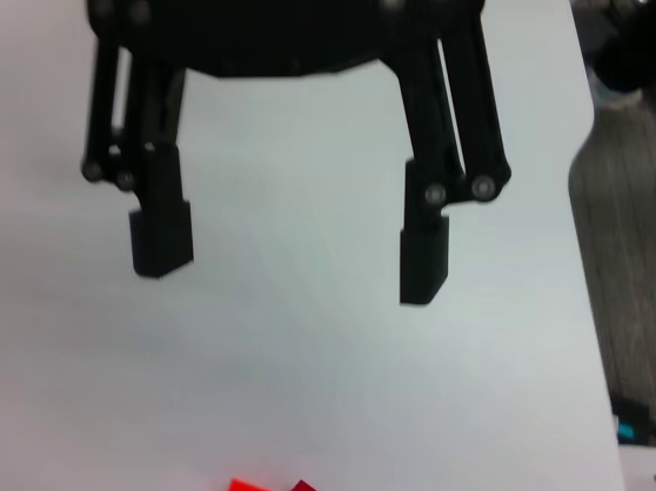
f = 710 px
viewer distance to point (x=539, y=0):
42.4 centimetres.
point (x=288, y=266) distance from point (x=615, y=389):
98.8 centimetres.
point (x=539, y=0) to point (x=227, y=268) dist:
25.7 centimetres.
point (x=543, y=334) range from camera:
31.1 centimetres.
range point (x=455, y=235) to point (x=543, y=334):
5.7 centimetres.
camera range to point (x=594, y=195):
134.2 centimetres.
